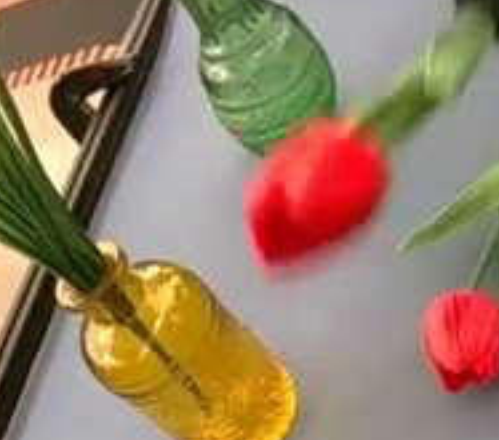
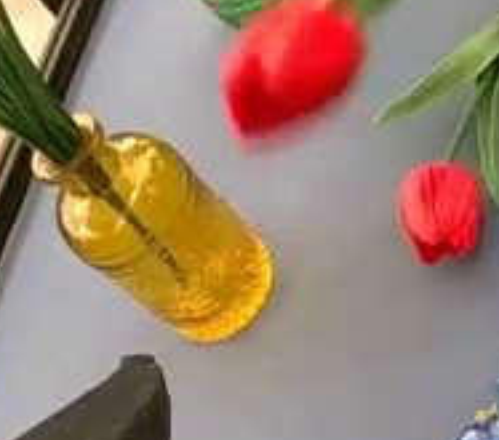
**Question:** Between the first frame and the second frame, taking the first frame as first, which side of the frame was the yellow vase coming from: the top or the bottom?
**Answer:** The bottom.

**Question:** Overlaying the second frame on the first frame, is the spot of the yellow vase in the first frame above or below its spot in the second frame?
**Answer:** Below.

